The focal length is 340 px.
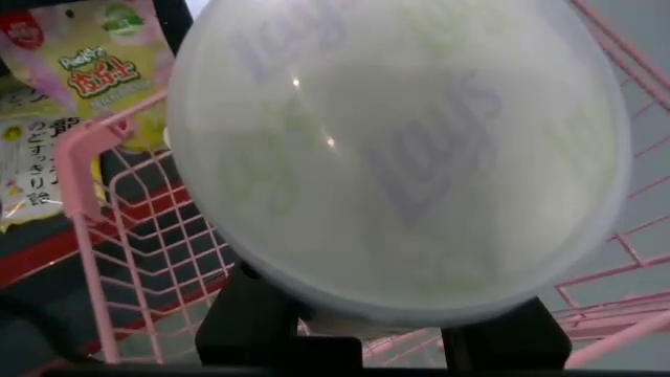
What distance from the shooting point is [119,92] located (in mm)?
439

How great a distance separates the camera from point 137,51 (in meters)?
0.41

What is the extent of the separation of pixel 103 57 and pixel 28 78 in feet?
0.29

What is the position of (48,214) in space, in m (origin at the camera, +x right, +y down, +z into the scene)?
(-0.392, 0.029, 0.475)

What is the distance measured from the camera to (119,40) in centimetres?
39.7

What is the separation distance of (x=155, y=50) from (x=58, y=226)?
0.928 ft

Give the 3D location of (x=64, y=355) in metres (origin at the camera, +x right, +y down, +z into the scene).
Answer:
(-0.609, 0.369, 0.787)

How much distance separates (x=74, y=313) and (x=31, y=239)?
1.431 feet

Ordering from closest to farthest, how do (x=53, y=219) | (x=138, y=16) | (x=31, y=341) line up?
(x=138, y=16)
(x=53, y=219)
(x=31, y=341)

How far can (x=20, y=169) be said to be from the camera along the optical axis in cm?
48.3

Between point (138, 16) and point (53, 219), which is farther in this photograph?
point (53, 219)

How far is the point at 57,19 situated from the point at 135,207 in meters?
0.25

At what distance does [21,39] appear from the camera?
0.38 meters

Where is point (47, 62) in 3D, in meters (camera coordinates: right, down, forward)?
(-0.329, -0.151, 0.397)

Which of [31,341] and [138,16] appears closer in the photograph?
[138,16]

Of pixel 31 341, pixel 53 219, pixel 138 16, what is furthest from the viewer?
pixel 31 341

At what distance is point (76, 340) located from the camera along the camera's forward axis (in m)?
0.79

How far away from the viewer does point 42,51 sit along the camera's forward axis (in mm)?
392

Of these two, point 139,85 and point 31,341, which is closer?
point 139,85

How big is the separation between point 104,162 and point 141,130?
0.09 metres

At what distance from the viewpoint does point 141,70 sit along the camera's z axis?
1.394 feet

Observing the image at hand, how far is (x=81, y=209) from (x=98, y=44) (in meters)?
0.24

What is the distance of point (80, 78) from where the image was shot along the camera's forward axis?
41.5 cm
